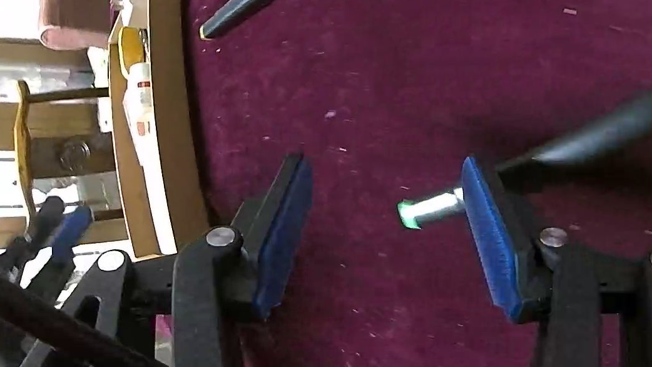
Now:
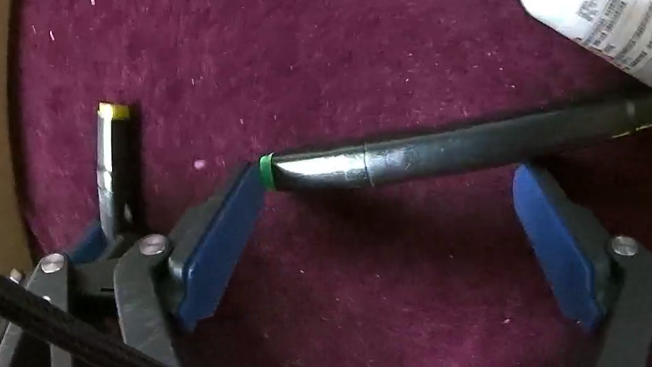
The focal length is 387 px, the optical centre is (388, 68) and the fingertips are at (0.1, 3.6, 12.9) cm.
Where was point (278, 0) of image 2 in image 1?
out of view
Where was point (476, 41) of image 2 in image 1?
out of view
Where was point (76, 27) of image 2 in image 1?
[235, 40]
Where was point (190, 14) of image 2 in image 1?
[313, 6]
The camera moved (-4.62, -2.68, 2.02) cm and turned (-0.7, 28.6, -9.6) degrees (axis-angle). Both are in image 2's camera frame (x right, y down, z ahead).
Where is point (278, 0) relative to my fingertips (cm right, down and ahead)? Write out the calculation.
In image 1: out of view, so can't triangulate
Depth: about 13.0 cm
Right of the camera: about -3.8 cm
Down from the camera: about -2.4 cm
From the fingertips = (right, down, depth) - fingertips = (-3.8, -2.4, 13.0) - (0.1, 3.6, 12.9) = (-3.9, -6.0, 0.1) cm
Between the fingers? no
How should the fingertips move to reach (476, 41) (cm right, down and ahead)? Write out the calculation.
In image 1: out of view, so can't triangulate
Depth: about 11.7 cm
Right of the camera = (x - centre x) * depth / focal length = (476 - 388) * 11.7 / 387 = 2.7 cm
Down from the camera = (y - centre y) * depth / focal length = (41 - 68) * 11.7 / 387 = -0.8 cm
From the fingertips = (right, down, depth) - fingertips = (2.7, -0.8, 11.7) - (0.1, 3.6, 12.9) = (2.6, -4.4, -1.2) cm
Between the fingers? no
